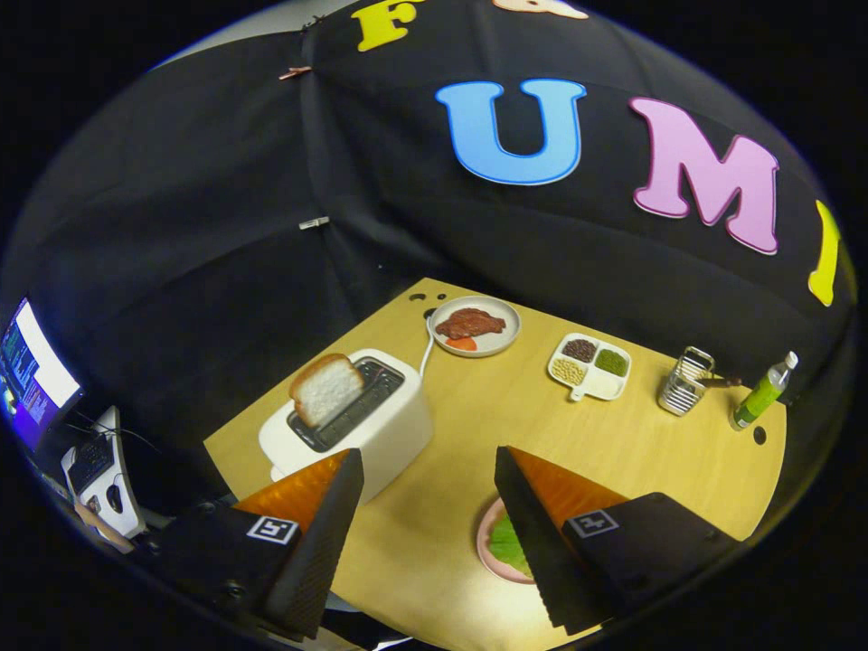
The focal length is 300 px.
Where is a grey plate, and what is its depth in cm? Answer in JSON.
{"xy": [499, 339], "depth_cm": 60.7}
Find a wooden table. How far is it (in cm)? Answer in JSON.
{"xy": [657, 452], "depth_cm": 34.2}
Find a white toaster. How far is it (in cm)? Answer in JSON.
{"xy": [386, 424], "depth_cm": 30.3}
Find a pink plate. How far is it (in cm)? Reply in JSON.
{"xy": [485, 554], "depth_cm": 26.2}
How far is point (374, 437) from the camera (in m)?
0.292
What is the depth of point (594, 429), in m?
0.410
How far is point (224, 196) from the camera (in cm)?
58.0
